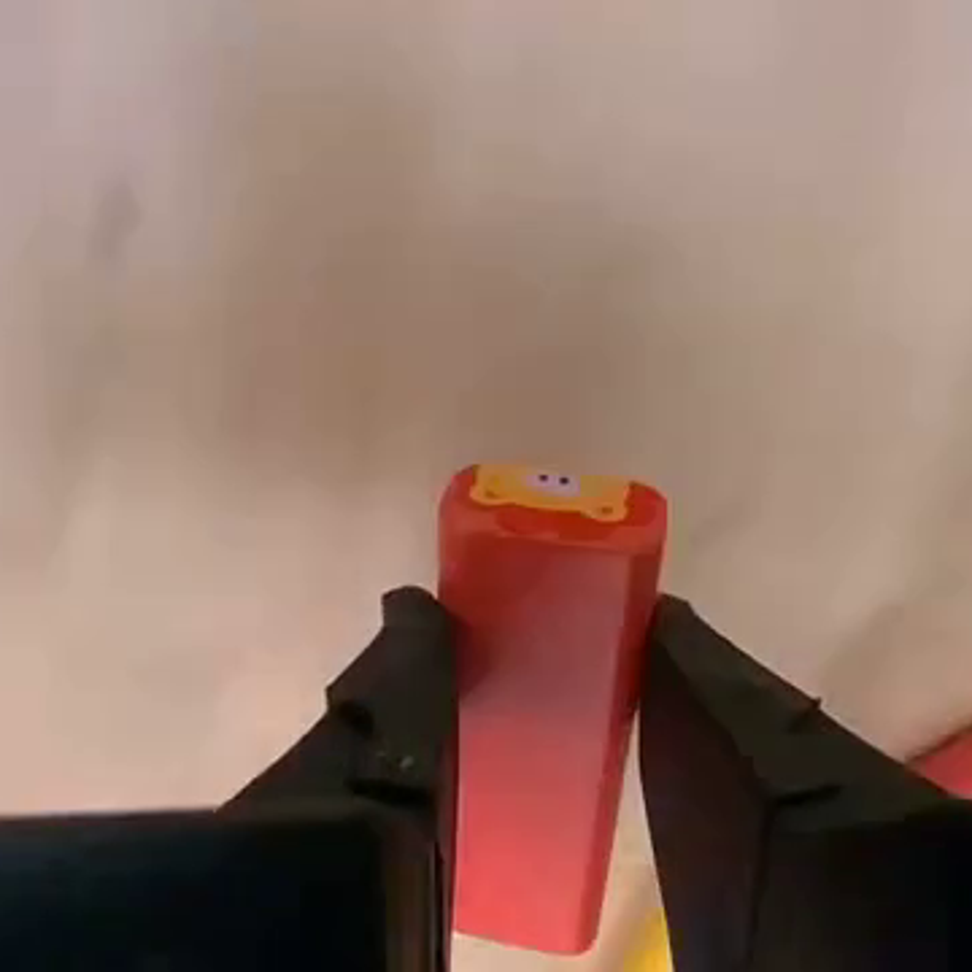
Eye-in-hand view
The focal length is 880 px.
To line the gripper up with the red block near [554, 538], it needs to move 2 mm to the left.
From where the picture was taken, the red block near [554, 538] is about 94 mm away.
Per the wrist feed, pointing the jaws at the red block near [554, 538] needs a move up.
